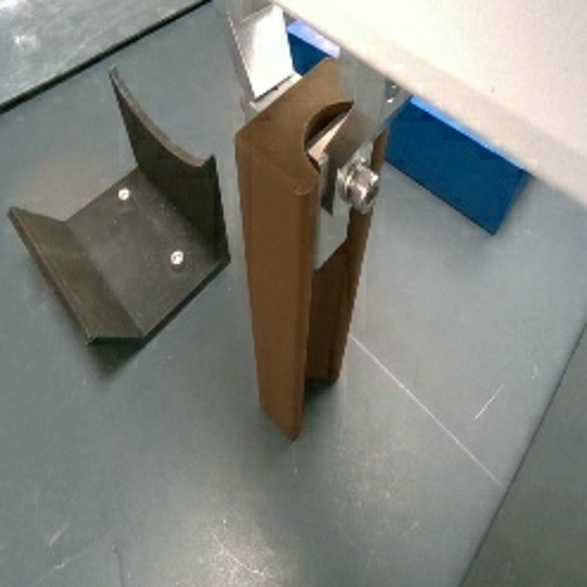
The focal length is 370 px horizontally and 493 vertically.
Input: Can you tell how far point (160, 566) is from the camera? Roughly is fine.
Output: I'd say 19 cm.
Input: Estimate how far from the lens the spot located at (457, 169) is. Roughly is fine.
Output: Estimated at 29 cm.
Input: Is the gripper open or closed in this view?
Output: It's hard to tell, because the gripper's jaws aren't clearly visible.
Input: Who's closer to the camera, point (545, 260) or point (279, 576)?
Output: It looks like point (279, 576) is nearer.
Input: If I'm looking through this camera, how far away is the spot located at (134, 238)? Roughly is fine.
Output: The camera is 29 cm from the spot located at (134, 238).
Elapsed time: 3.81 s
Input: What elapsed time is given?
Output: The elapsed time is 3.81 s.
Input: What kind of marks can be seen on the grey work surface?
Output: The grey surface has thin, light scratches and scuff marks.
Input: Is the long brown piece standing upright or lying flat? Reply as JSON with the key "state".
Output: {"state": "upright"}
